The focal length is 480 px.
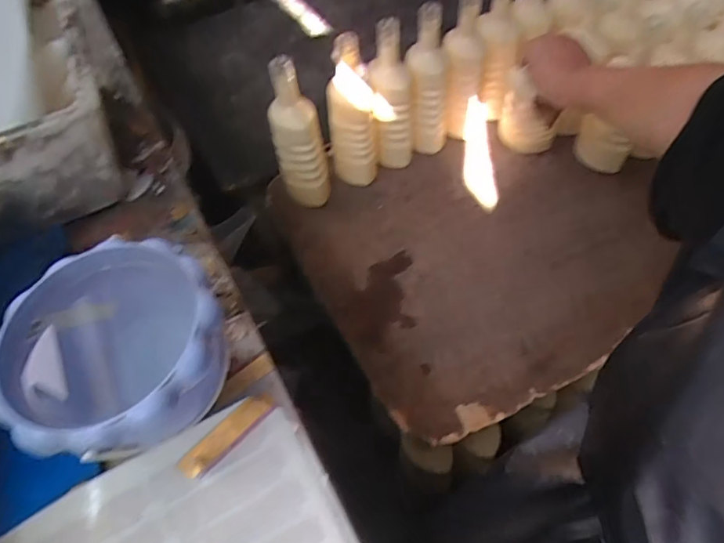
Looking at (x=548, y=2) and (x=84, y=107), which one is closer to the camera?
(x=84, y=107)

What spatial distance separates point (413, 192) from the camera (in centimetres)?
91.1

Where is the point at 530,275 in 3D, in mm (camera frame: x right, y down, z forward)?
(272, 6, 783)

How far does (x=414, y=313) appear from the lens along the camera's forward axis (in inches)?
29.38

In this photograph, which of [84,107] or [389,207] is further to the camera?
[389,207]

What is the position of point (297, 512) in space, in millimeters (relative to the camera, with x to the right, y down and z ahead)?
(-49, 182, 365)

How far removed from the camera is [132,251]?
14.81 inches

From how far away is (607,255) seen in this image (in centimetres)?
77.7

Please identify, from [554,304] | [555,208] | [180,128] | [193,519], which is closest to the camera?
[193,519]

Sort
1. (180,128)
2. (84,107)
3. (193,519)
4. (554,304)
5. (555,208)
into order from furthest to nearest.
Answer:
(180,128) → (555,208) → (554,304) → (84,107) → (193,519)

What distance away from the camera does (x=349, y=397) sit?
0.821m

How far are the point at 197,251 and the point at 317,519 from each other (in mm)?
288

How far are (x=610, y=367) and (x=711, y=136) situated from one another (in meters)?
0.193

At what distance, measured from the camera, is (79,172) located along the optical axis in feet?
1.603

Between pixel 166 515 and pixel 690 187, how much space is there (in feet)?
1.488

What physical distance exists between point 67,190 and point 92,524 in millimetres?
325

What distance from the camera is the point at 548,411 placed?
2.517 ft

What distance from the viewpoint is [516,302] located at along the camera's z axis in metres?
0.745

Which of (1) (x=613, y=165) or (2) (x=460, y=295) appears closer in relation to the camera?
(2) (x=460, y=295)

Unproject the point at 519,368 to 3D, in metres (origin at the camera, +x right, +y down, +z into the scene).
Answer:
(0.223, 0.138, 0.687)

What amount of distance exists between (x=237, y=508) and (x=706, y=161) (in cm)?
42.4

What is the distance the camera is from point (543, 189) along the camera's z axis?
2.880 ft

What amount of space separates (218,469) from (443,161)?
75.6cm
